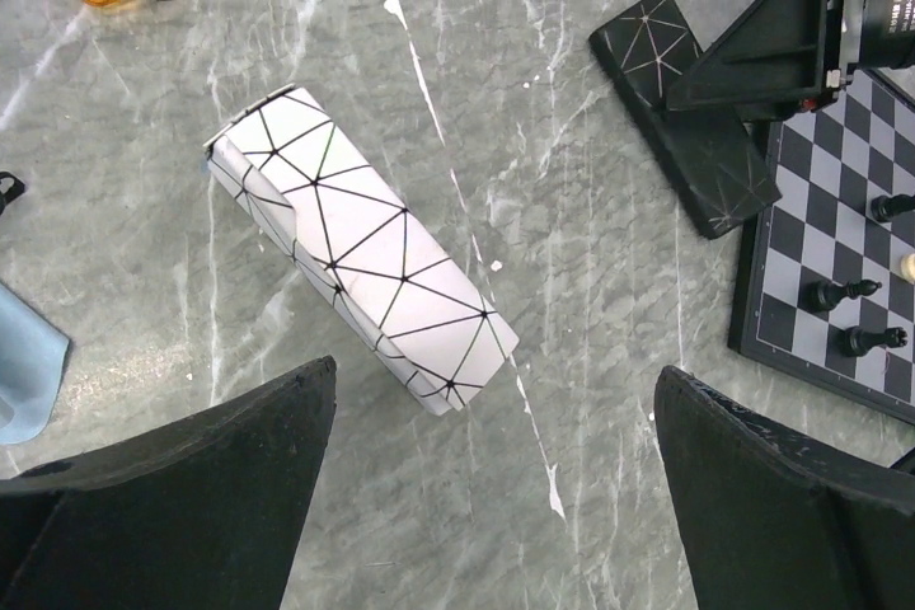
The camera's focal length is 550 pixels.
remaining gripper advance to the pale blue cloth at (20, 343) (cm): 4
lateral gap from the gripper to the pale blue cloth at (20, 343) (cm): 19 left
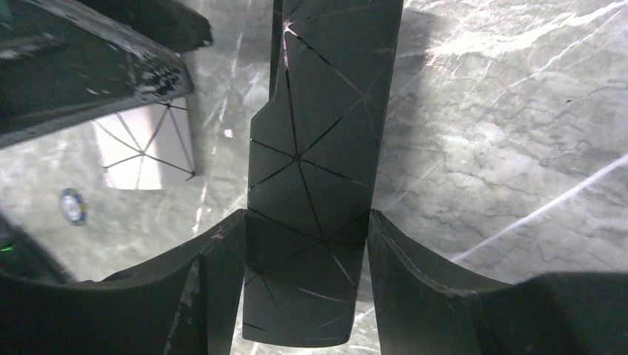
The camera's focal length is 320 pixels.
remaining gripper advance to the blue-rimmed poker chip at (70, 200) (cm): 11
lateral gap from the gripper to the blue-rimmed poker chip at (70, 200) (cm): 25 left
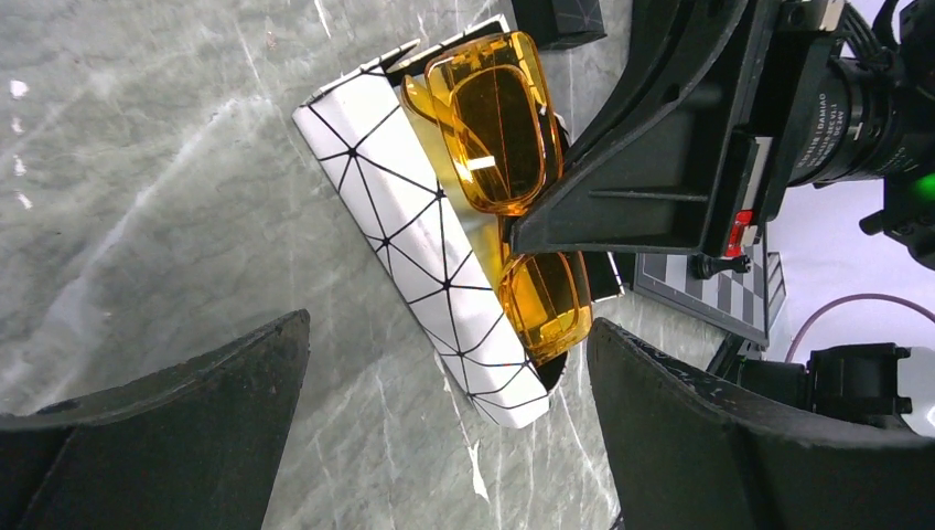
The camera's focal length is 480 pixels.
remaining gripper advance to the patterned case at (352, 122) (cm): 6
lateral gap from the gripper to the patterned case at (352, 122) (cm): 3 left
